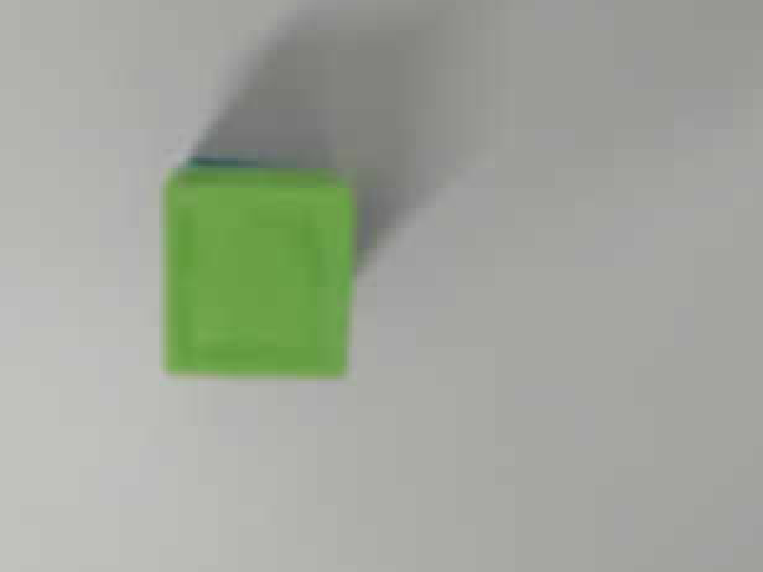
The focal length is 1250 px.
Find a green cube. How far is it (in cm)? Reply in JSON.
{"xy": [258, 241], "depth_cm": 35.5}
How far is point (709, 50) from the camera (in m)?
0.434
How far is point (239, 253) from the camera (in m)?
0.356
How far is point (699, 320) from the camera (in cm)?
46.1
